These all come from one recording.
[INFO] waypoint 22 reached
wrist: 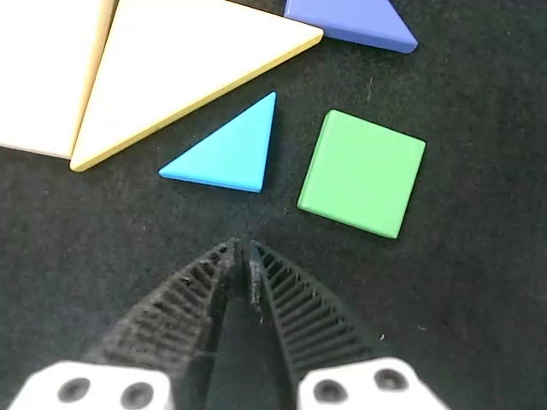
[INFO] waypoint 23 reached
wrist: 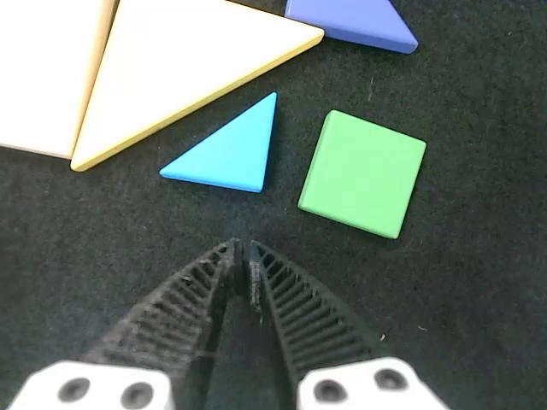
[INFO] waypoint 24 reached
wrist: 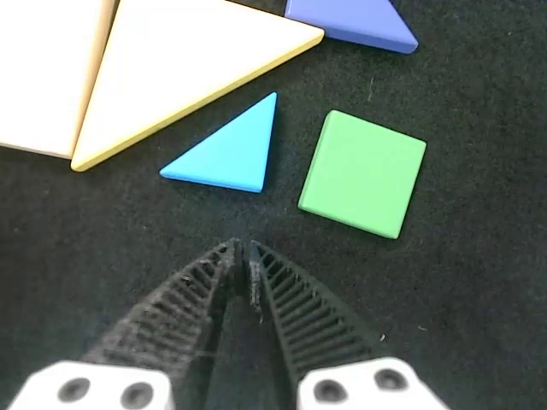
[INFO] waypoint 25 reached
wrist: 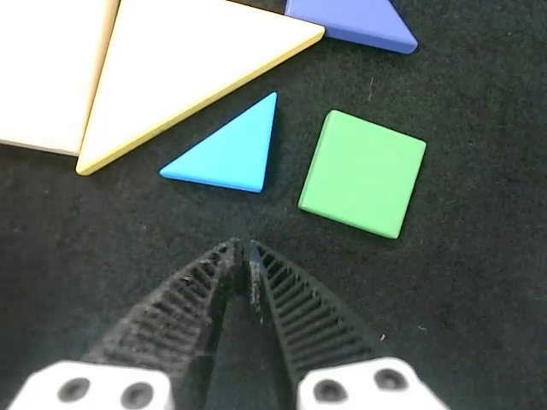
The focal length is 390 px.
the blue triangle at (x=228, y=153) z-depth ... 129 mm
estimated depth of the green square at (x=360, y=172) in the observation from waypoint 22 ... 130 mm
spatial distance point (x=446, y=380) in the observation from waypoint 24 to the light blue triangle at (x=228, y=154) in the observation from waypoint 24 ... 109 mm
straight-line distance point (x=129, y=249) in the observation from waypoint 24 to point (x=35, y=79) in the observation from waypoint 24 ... 63 mm
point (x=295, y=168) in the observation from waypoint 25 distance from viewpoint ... 137 mm
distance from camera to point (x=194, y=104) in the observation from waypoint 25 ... 132 mm
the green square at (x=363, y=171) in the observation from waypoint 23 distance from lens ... 130 mm
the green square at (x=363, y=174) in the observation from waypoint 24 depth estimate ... 131 mm
